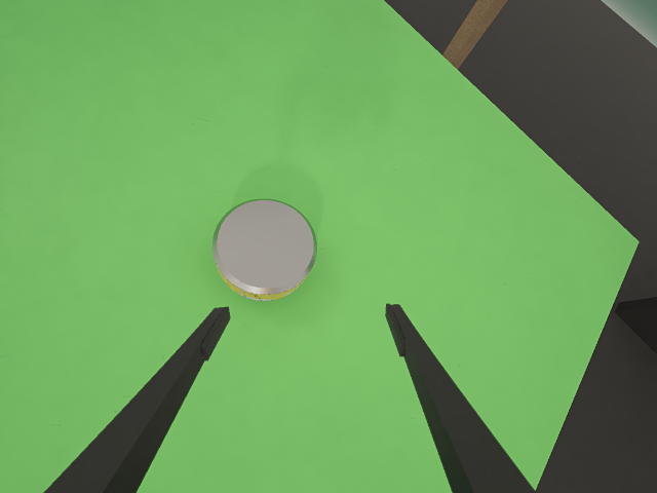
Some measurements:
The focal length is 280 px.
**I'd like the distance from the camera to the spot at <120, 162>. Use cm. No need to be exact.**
26cm, roughly.

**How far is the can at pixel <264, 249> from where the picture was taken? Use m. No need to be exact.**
About 0.23m.

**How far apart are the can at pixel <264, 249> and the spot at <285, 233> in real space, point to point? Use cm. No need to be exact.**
I'd say 2cm.

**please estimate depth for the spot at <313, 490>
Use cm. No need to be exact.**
It's about 21cm away.

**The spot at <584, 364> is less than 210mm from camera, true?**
No

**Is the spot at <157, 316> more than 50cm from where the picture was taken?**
No

